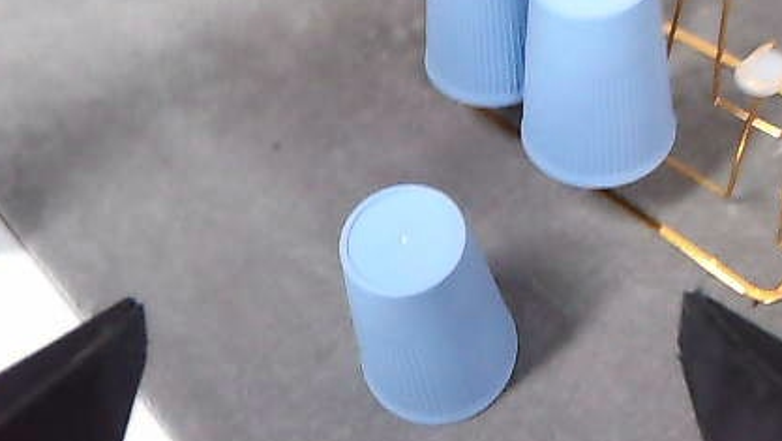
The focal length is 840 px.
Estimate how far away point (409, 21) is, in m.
0.60
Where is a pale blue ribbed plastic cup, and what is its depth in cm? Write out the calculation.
Location: (437, 340)
Edges: (353, 318), (497, 289)
Size in pixels = sqrt((497 - 353)**2 + (318 - 289)**2) = 147 px
Physical size ~ 7.0 cm
Depth = focal length * physical size / size in pixels = 840 * 7.0 / 147 = 40.0 cm
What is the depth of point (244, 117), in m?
0.57
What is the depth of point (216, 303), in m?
0.49
